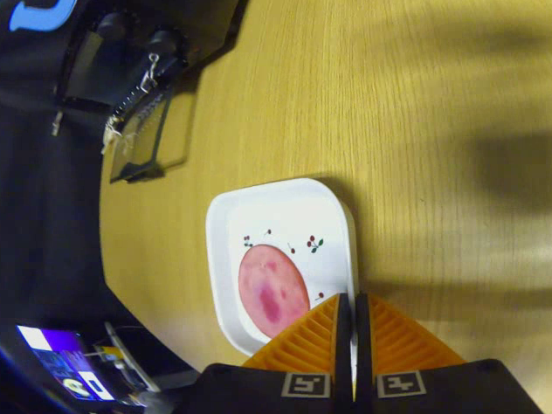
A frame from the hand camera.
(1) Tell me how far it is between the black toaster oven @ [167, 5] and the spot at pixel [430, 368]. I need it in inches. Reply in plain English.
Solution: Measured point to point, the black toaster oven @ [167, 5] and the spot at pixel [430, 368] are 14.2 in apart.
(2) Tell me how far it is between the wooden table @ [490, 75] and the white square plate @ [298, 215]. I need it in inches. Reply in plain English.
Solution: Measured point to point, the wooden table @ [490, 75] and the white square plate @ [298, 215] are 6.1 in apart.
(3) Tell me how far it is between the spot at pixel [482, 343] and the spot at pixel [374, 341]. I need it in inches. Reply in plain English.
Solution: Measured point to point, the spot at pixel [482, 343] and the spot at pixel [374, 341] are 3.4 in apart.
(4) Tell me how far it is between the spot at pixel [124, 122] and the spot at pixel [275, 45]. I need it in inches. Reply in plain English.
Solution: Measured point to point, the spot at pixel [124, 122] and the spot at pixel [275, 45] are 13.4 in apart.
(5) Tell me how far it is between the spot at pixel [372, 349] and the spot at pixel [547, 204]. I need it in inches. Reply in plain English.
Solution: Measured point to point, the spot at pixel [372, 349] and the spot at pixel [547, 204] are 4.5 in apart.
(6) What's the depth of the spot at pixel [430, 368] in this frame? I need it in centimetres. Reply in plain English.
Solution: Relative to the camera, the spot at pixel [430, 368] sits at a depth of 7.1 cm.
